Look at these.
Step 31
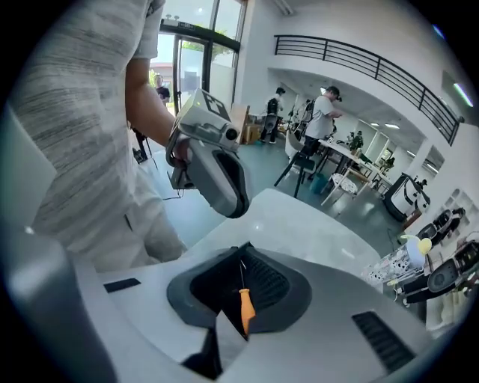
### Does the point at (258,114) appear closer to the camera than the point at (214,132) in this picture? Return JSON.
{"estimate": false}

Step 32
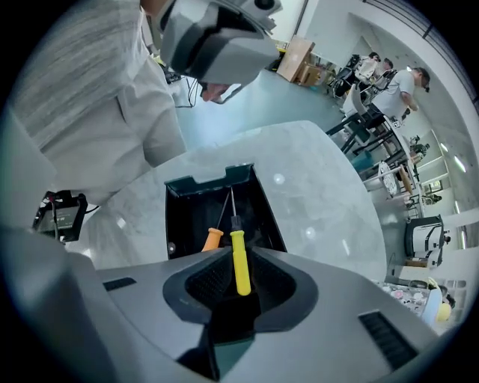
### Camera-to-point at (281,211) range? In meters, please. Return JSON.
{"estimate_m": 0.21}

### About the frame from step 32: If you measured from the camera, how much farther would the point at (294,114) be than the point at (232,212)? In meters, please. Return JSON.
{"estimate_m": 1.18}

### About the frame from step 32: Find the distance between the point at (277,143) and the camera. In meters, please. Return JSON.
{"estimate_m": 0.25}

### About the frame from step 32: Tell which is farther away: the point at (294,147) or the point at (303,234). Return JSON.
{"estimate": "point at (294,147)"}

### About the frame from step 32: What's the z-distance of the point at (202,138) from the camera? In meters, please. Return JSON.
{"estimate_m": 1.12}

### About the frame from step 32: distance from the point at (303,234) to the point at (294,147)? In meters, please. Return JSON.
{"estimate_m": 0.20}

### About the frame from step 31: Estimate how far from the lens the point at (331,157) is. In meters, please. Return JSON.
{"estimate_m": 2.10}

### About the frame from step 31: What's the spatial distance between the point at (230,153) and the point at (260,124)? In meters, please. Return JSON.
{"estimate_m": 3.68}

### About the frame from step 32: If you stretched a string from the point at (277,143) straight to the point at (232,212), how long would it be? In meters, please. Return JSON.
{"estimate_m": 0.19}

